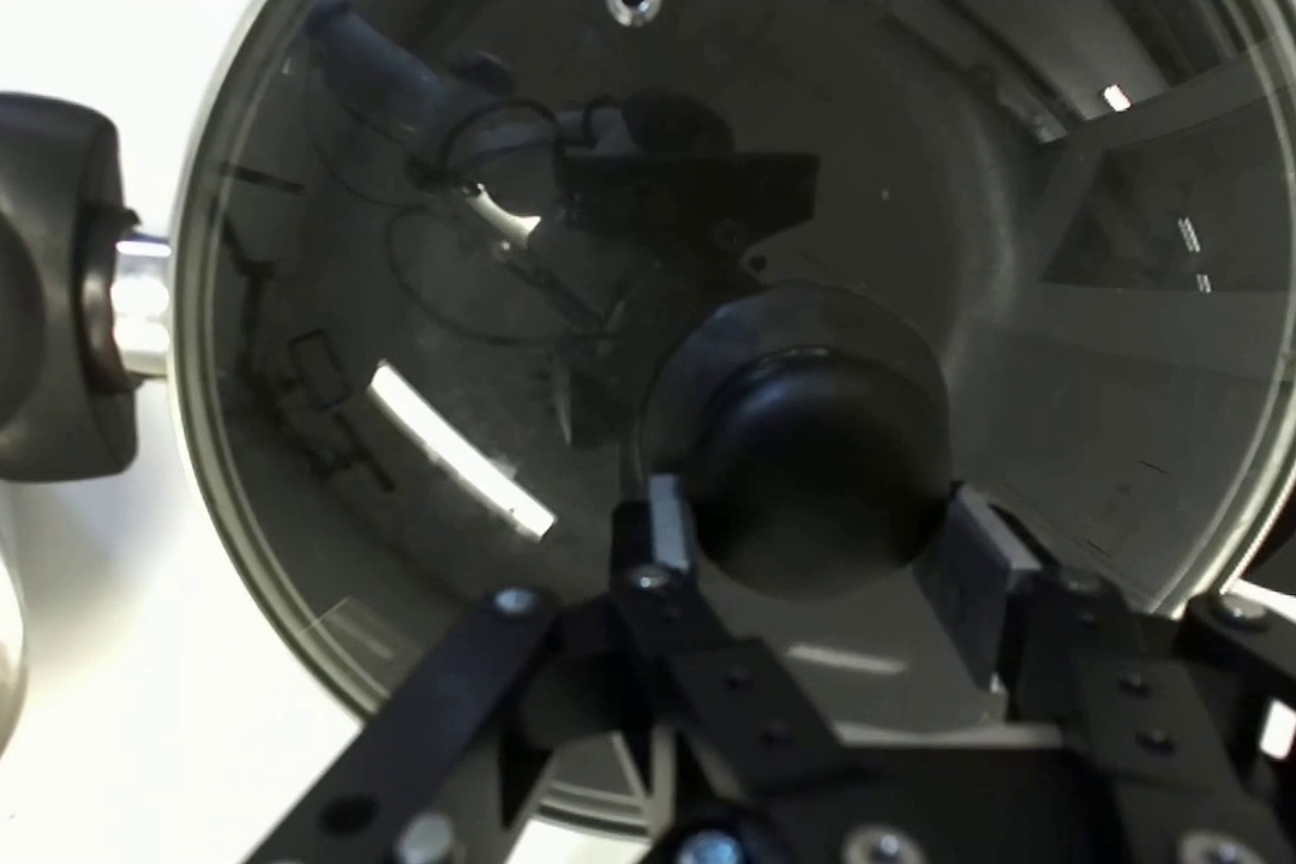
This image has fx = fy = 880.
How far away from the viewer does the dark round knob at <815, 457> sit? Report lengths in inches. ~6 inches
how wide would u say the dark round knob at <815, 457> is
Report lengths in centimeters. ~5 centimeters
